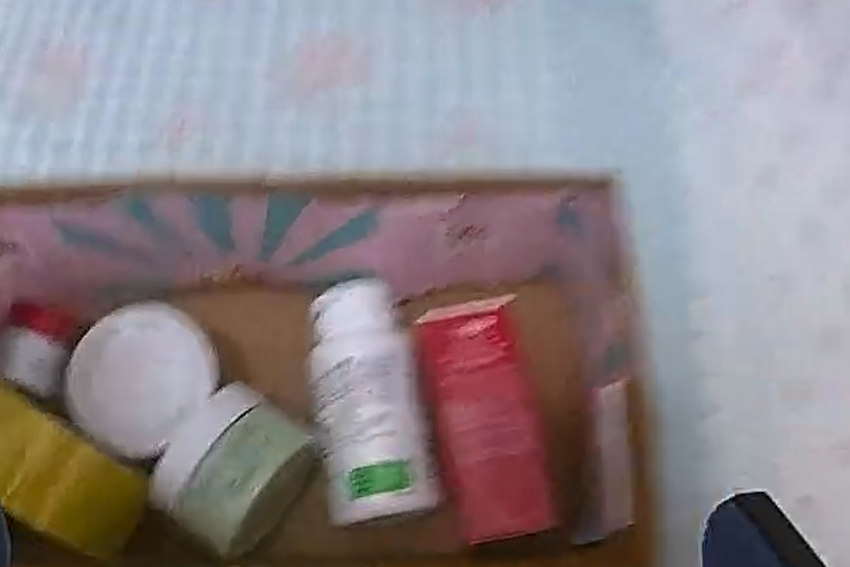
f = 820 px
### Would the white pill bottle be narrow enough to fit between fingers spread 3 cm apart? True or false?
False.

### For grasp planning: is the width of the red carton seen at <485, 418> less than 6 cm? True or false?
True.

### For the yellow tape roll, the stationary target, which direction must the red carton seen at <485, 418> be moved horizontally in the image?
Left.

